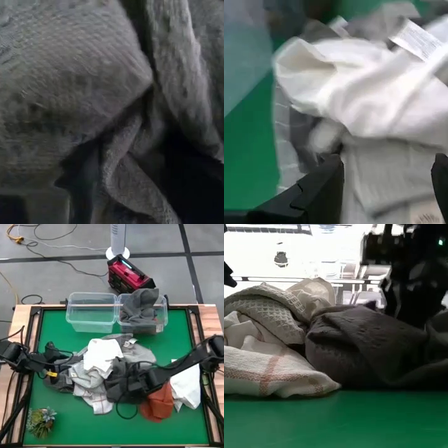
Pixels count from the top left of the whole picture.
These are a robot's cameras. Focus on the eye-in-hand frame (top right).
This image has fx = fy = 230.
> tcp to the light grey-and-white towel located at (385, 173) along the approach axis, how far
8.7 cm.
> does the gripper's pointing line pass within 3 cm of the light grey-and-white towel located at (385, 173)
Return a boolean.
False
